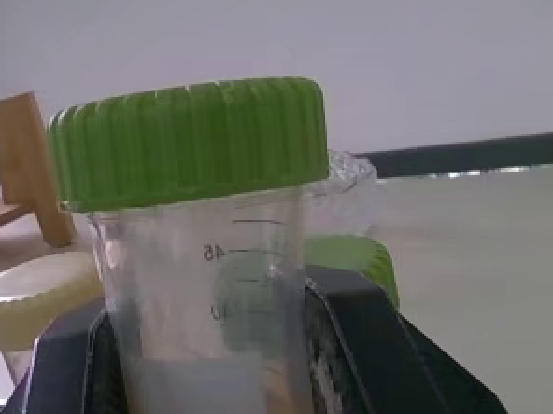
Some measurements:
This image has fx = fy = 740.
Find the real distance, not the image one, between point x=103, y=159 and point x=453, y=379. Report lengths in cm. Tell me briefly.
Answer: Somewhere around 4.2 centimetres.
Check whether the distance from the camera to point x=208, y=127 is below 4 centimetres.
Answer: Nope.
So how far away from us is point x=103, y=159 in this picture in cm? Tell me briefly.
Answer: It's 7.7 centimetres away.
Report the depth value at point x=139, y=151. Report lengths in cm. Tell me briefly.
Answer: 7.6 centimetres, roughly.
what depth is point x=350, y=297 at
Report lengths in cm. Tell me briefly.
Answer: That's 9.0 centimetres.
Point x=350, y=297 is how far from point x=208, y=127 in cm? Tell me briefly.
Answer: About 2.8 centimetres.
What's the length of the vector from point x=64, y=174 to point x=139, y=151 in cm? Tell me briefly.
Answer: Best guess: 0.9 centimetres.
